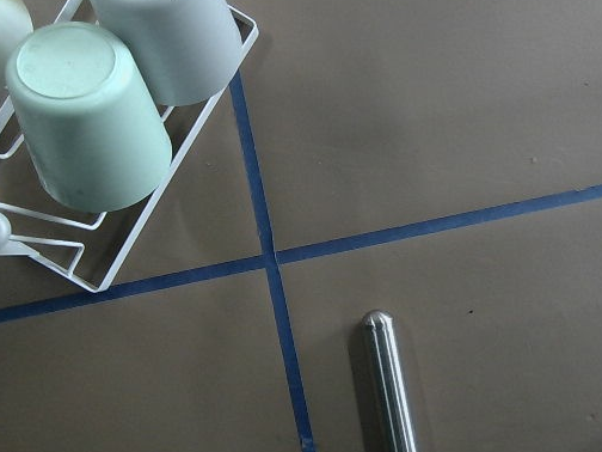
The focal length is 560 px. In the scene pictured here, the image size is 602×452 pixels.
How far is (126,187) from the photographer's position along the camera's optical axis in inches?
12.05

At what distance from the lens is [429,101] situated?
16.04 inches

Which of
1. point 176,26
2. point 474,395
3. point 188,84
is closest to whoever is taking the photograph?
point 176,26

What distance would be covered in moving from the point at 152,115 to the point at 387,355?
219 millimetres

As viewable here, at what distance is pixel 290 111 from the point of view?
41.1cm

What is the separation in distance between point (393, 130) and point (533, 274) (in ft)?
0.482

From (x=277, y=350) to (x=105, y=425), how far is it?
13.2 centimetres

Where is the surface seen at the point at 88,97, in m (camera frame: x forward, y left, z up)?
(0.257, 0.096, 0.058)

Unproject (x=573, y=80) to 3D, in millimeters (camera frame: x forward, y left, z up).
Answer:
(404, -204, 109)

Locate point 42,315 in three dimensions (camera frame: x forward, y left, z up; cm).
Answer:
(41.2, 18.5, -6.4)

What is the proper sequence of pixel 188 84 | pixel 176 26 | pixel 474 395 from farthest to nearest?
1. pixel 474 395
2. pixel 188 84
3. pixel 176 26

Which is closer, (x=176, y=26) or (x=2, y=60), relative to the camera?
(x=176, y=26)

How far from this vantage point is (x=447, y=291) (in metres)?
0.400

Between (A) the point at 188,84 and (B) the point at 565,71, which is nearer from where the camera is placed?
(A) the point at 188,84

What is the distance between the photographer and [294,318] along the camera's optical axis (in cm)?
40.4

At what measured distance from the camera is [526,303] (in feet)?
1.305

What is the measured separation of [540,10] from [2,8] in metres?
0.362

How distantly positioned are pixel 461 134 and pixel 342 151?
0.294 ft

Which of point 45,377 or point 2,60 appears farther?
point 45,377

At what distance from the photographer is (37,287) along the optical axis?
1.354 ft

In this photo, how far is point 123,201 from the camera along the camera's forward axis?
0.314 meters

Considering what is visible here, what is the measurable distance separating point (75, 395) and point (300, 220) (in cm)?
20.2

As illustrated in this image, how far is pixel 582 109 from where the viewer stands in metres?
0.402
